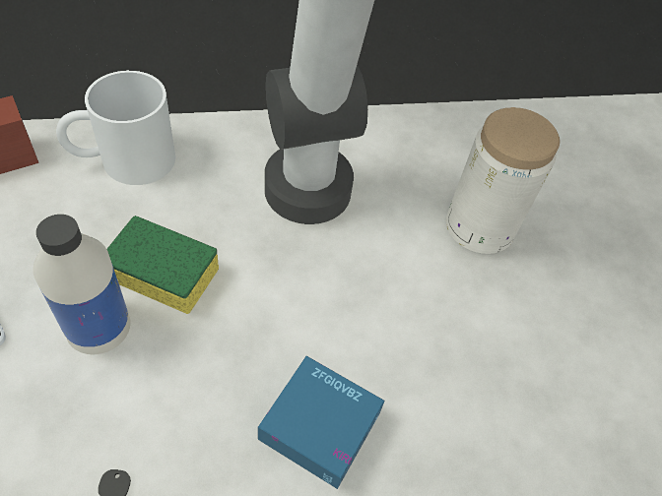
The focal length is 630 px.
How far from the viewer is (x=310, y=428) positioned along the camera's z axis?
52.1 cm

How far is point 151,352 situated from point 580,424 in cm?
39.7

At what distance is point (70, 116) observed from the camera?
64.1cm

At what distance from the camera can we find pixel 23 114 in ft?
6.018

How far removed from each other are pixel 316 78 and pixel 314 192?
0.522 ft

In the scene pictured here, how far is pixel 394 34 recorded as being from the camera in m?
2.216

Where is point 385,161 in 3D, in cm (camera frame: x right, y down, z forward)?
(6.5, -10.2, 75.2)

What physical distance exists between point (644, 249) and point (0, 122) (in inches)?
27.63

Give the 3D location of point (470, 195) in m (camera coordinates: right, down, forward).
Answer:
(0.138, -0.052, 0.629)

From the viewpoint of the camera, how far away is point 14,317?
0.591m

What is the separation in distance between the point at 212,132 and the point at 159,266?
0.223 meters

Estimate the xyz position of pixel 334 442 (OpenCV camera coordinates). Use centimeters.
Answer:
(0.3, 15.8, 51.6)

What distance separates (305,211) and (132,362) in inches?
8.98

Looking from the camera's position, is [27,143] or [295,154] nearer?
[295,154]

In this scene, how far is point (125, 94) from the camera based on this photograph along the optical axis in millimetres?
691

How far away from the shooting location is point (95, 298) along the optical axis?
512 millimetres

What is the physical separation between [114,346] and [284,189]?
0.230m

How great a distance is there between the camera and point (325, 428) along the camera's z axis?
522 mm

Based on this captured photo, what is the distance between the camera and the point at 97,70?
1.975 m
